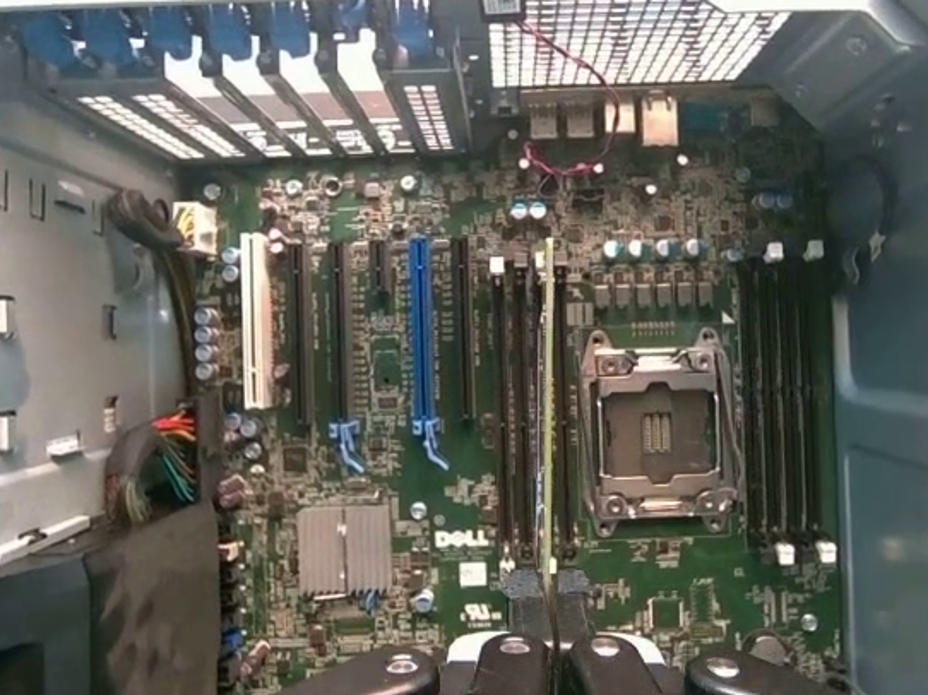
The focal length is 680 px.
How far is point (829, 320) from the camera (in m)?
0.344
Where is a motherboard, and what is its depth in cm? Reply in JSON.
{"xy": [493, 367], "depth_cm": 34.1}
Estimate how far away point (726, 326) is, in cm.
34.3
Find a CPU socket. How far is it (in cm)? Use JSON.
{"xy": [661, 456], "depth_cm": 33.8}
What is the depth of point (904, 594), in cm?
28.8
